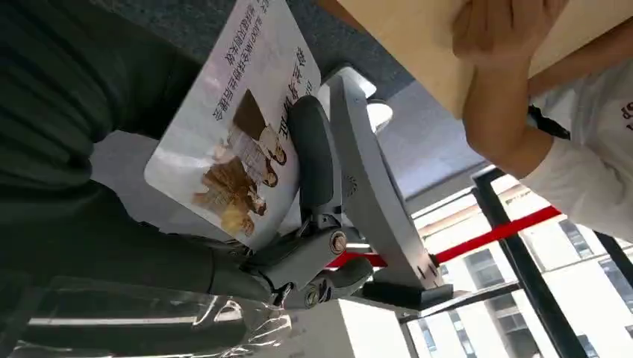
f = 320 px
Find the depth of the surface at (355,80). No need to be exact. 143 centimetres
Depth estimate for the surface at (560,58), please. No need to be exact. 48 centimetres
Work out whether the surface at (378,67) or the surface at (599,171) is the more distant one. The surface at (378,67)
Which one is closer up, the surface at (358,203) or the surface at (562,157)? The surface at (562,157)
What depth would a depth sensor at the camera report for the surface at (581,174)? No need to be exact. 58 centimetres
